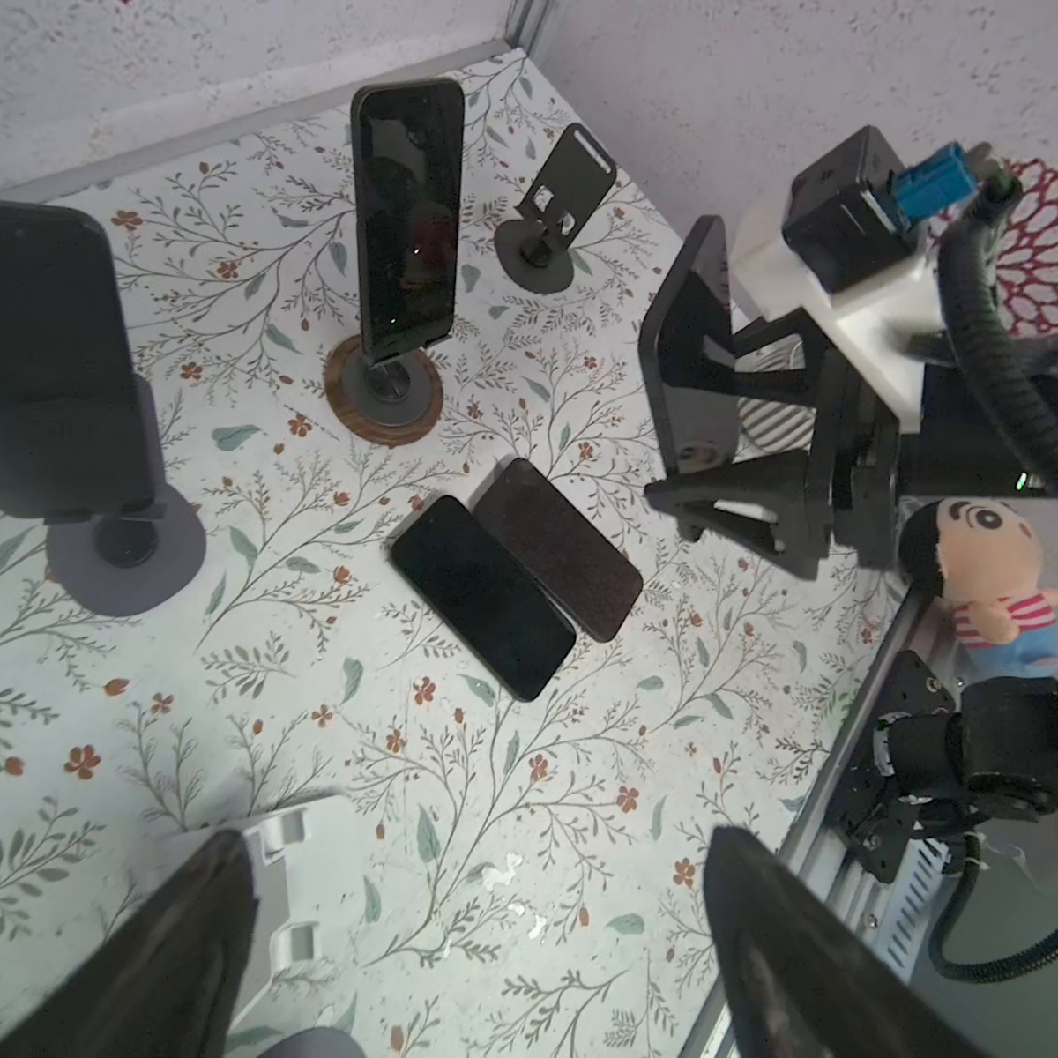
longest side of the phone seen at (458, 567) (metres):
0.15
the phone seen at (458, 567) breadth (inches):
3
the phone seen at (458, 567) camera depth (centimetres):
43
